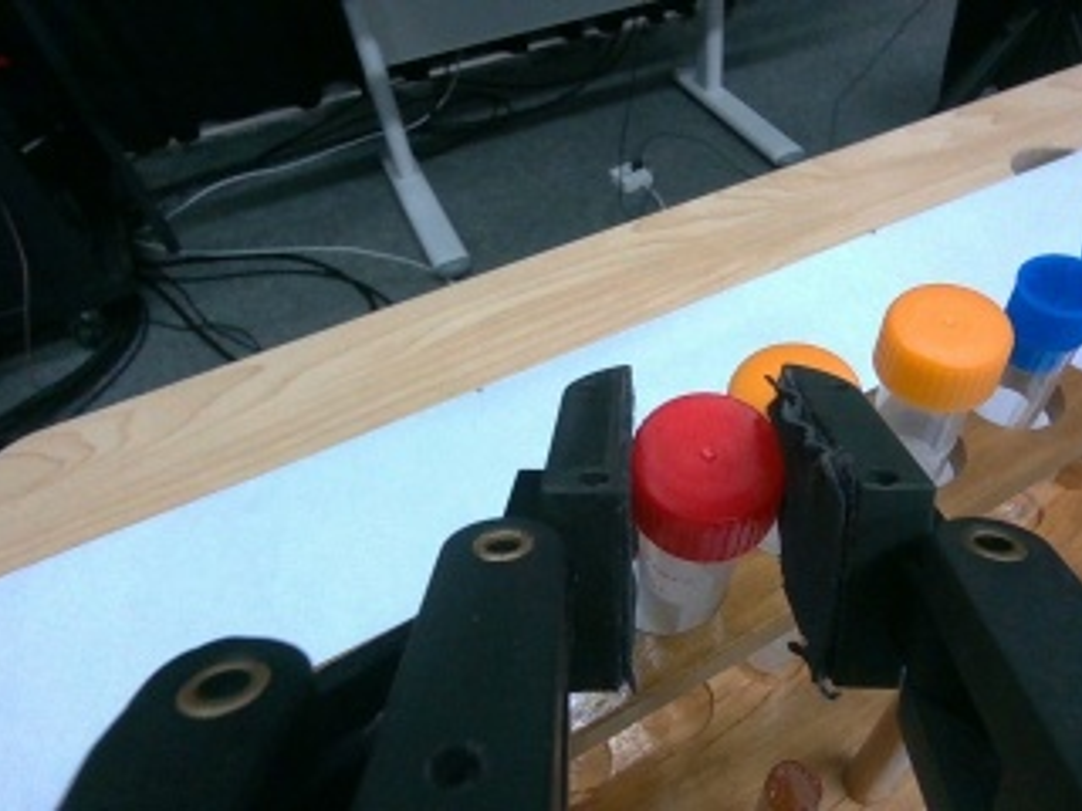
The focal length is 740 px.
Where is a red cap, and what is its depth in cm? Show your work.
Location: (708, 468)
Endpoints: (708, 393), (708, 559)
Apparent size = 559 - 393 = 166 px
Actual size ≈ 2.0 cm
Distance from the camera = focal length * actual size / apparent size = 740 * 2.0 / 166 = 8.9 cm
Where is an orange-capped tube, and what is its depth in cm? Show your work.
Location: (948, 332)
Endpoints: (877, 348), (983, 400)
Apparent size = sqrt((983 - 877)^2 + (400 - 348)^2) = 118 px
Actual size ≈ 1.9 cm
Distance from the camera = focal length * actual size / apparent size = 740 * 1.9 / 118 = 11.9 cm
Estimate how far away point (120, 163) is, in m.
1.162
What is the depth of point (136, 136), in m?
1.704
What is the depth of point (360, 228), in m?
1.502
